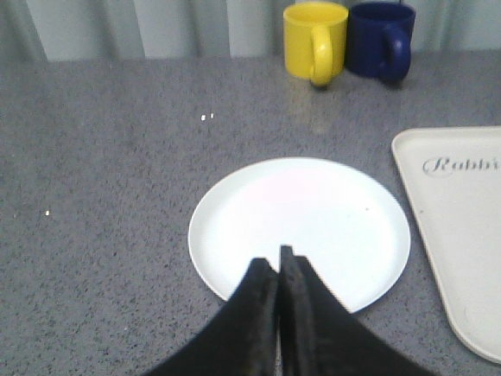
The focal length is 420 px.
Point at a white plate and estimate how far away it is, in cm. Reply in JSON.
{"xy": [317, 207], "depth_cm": 40.4}
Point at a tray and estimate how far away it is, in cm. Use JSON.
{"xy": [478, 181], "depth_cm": 41.6}
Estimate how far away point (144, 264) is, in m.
0.362
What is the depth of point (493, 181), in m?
0.416
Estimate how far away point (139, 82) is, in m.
0.615
